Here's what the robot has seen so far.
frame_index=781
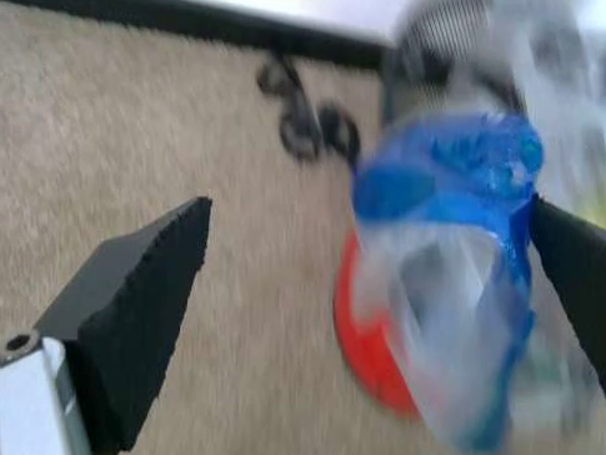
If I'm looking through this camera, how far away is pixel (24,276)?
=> 42.9 cm
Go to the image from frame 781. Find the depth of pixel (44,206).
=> 45.5 cm
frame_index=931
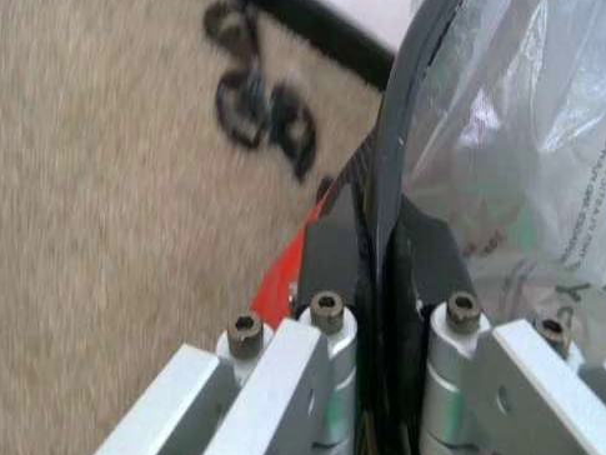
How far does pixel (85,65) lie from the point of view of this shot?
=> 37.1 cm
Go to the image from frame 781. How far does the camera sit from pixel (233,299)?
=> 45.7 cm
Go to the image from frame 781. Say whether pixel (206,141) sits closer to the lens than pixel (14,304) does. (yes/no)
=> No
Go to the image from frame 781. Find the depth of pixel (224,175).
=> 50.3 cm
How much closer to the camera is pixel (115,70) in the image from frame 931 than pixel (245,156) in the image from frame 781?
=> 13.5 cm
